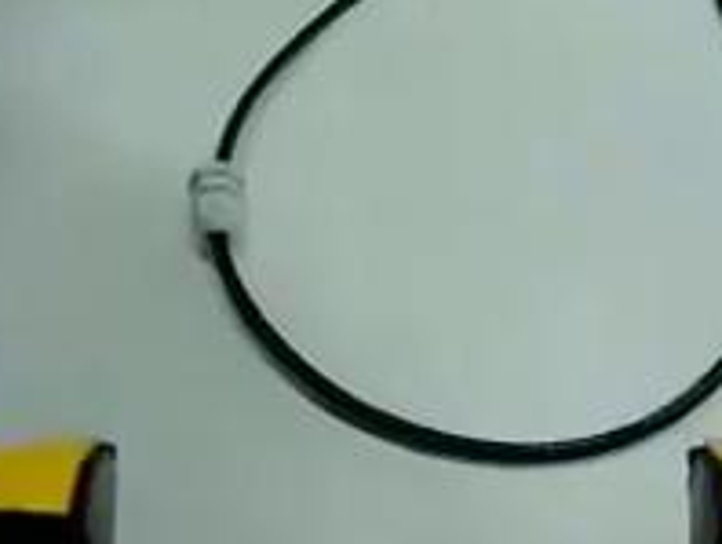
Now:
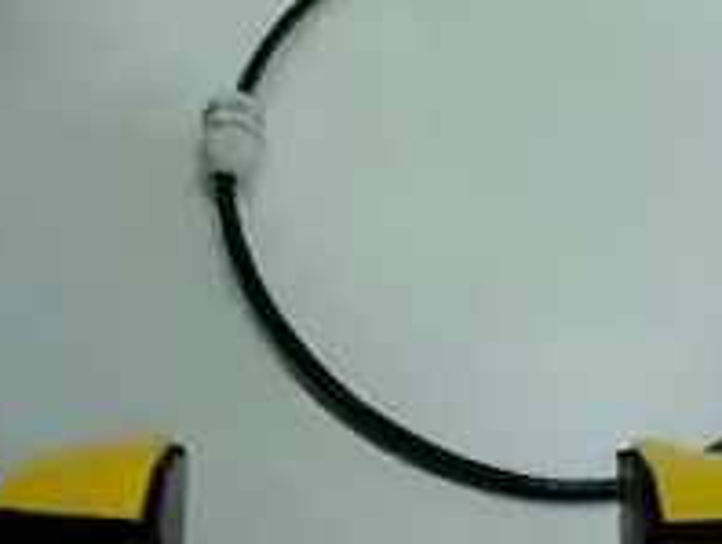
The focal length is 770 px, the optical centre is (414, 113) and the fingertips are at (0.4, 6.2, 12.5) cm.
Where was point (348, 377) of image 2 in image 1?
[358, 390]
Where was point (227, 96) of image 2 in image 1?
[208, 166]
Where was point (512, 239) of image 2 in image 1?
[479, 252]
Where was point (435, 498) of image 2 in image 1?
[449, 478]
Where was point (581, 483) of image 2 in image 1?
[573, 443]
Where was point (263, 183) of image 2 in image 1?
[253, 237]
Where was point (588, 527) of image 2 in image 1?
[585, 481]
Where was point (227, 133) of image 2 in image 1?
[213, 197]
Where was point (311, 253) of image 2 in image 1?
[309, 290]
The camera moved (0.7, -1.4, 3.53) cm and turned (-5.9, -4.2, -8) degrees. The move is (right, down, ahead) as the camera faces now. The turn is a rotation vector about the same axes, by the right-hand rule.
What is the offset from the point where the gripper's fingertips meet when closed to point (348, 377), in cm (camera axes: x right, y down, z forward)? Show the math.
Match in image 1: (358, 390)
Lens distortion: small
With the camera's turn undone = (358, 390) rotated by (5.9, 4.2, 8) degrees = (384, 296)
Disparity in y = 296 - 377 = -81 px
Pixels from centre = 296 - 113 = 183 px
Depth = (focal length · move down - pixels from centre · move ahead) / disparity = (770 · (-1.4) - 183 · 3.53) / (-81) = (-1078 - 645.99) / (-81) = -1723.99 / (-81) = 21.3 cm
Right of the camera ≈ -1.9 cm
Down from the camera ≈ 7.7 cm
From the fingertips = (right, down, depth) - fingertips = (-1.9, 7.7, 21.3) - (0.4, 6.2, 12.5) = (-2.3, 1.5, 8.8) cm
Between the fingers? no
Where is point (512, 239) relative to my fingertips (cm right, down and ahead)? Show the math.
Match in image 1: (479, 252)
Lens distortion: small
With the camera's turn undone = (479, 252) rotated by (5.9, 4.2, 8) degrees = (520, 184)
Disparity in y = 184 - 239 = -55 px
Pixels from centre = 184 - 113 = 71 px
Depth = (focal length · move down - pixels from centre · move ahead) / disparity = (770 · (-1.4) - 71 · 3.53) / (-55) = (-1078 - 250.63) / (-55) = -1328.63 / (-55) = 24.2 cm
Right of the camera = (x - centre x) · depth / focal length = (512 - 414) · 24.2 / 770 = 3.1 cm
Down from the camera = (y - centre y) · depth / focal length = (239 - 113) · 24.2 / 770 = 4.0 cm
From the fingertips = (right, down, depth) - fingertips = (3.1, 4.0, 24.2) - (0.4, 6.2, 12.5) = (2.7, -2.2, 11.7) cm
Between the fingers? no
